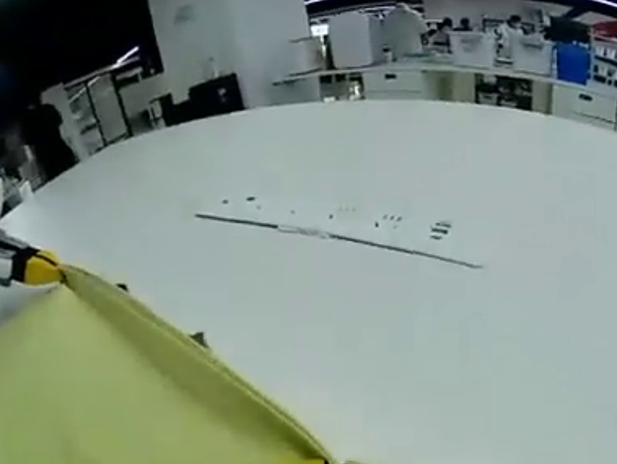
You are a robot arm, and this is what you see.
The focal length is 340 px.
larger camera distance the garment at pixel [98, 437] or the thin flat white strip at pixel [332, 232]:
thin flat white strip
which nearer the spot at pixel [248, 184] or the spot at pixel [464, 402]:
spot at pixel [464, 402]
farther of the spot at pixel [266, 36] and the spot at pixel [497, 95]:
spot at pixel [497, 95]
